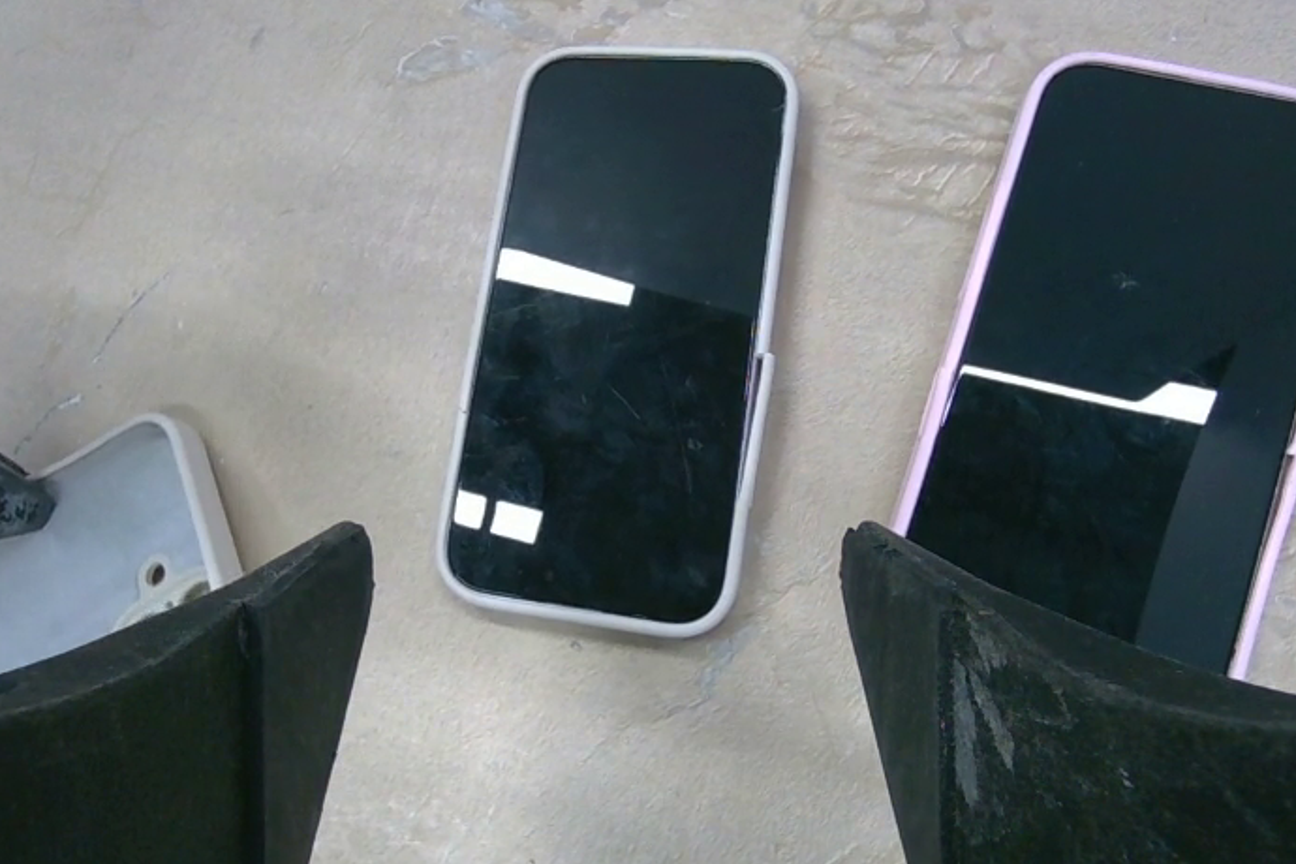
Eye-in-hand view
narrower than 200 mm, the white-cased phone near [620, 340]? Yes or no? Yes.
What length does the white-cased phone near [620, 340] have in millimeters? 151 mm.
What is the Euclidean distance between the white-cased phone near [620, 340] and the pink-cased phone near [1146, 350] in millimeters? 120 mm.
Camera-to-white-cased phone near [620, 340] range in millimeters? 204 mm.
